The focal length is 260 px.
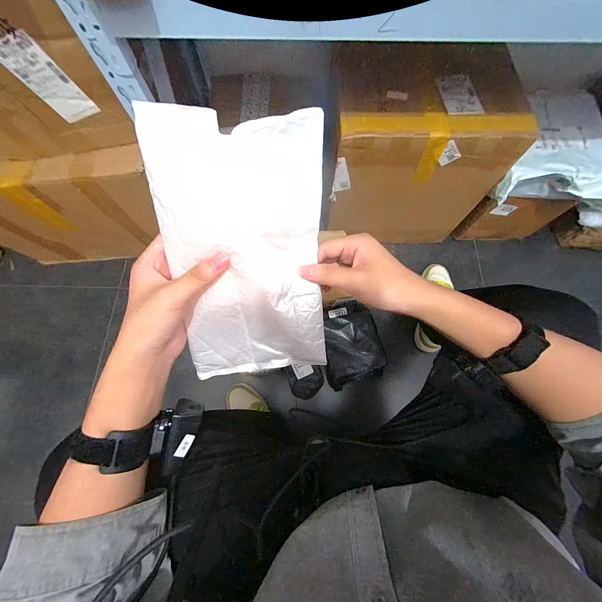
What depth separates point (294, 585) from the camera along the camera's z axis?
0.816ft

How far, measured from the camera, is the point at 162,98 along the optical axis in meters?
0.603

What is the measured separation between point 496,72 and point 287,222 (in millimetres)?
746

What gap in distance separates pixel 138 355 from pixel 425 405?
38.6cm

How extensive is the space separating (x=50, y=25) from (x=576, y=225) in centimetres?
146.1

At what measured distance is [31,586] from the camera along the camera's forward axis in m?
0.206

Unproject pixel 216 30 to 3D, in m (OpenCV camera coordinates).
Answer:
(-0.128, -0.410, 0.398)

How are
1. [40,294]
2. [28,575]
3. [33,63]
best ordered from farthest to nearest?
1. [40,294]
2. [33,63]
3. [28,575]

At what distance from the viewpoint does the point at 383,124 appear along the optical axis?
56.1 centimetres

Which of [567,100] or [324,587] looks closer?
[324,587]

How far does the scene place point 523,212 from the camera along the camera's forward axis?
0.798 m

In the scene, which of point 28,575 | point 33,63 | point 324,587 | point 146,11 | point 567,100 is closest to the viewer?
point 28,575

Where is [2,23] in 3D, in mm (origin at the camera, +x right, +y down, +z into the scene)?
(-449, -417, 396)

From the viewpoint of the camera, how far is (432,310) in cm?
25.9

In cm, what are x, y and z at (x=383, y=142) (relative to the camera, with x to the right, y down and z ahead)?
(17.6, -33.8, 56.1)

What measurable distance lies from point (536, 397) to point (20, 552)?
0.487m

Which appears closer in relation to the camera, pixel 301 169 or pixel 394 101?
pixel 301 169

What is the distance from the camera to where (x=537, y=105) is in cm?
73.6

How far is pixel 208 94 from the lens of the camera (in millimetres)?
841

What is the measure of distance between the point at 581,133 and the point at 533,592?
1.025 m

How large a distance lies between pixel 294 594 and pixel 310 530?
0.184ft

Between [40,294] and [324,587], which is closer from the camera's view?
[324,587]

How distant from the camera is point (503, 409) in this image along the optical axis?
318 millimetres
